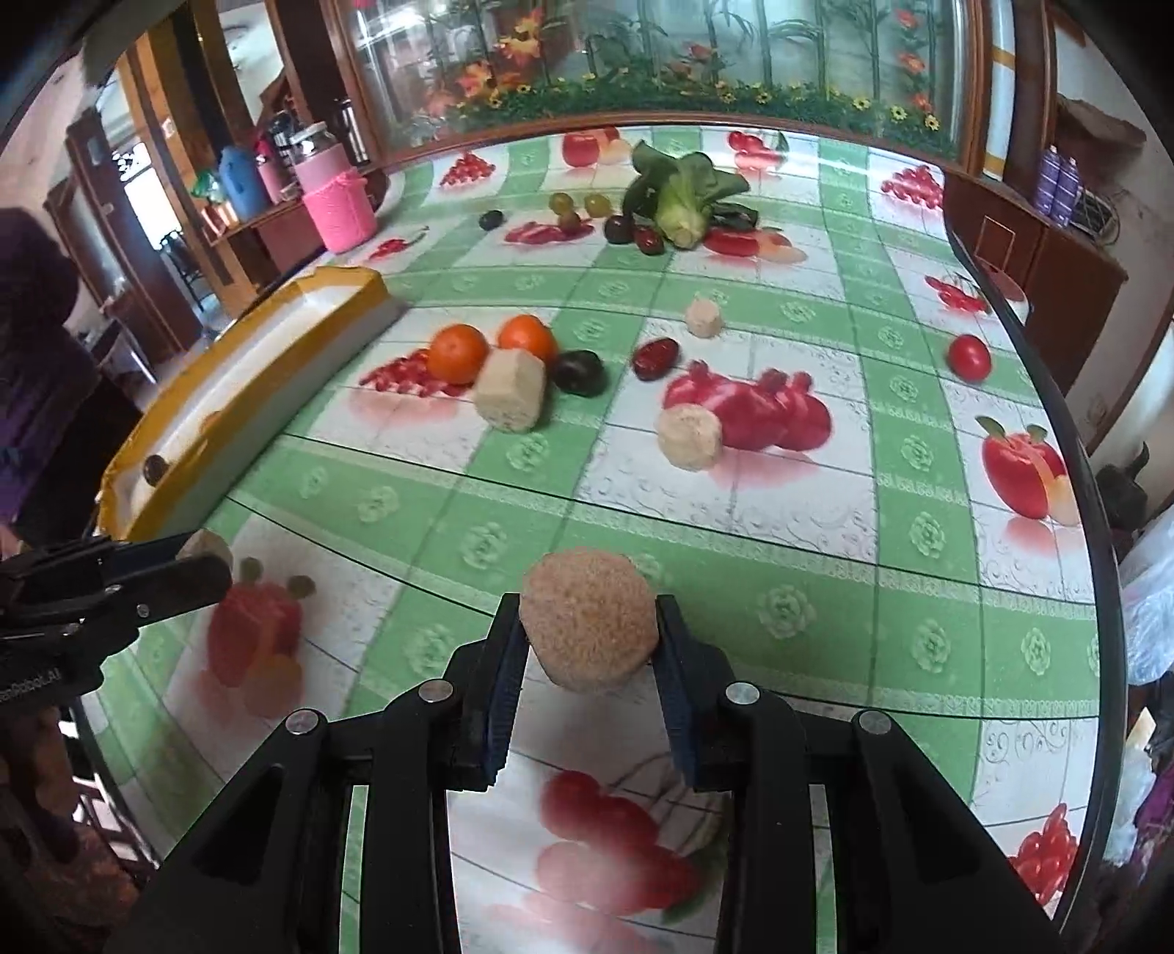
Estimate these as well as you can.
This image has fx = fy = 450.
### Before I pick it up, is the round tan chunk at pixel [588, 607] wider than 0.02 m?
Options: Yes | No
Yes

### Please compute the straight-line distance between the orange at pixel [458, 349] and the leafy vegetable at pixel [679, 194].
Options: 0.229 m | 0.108 m | 0.488 m
0.229 m

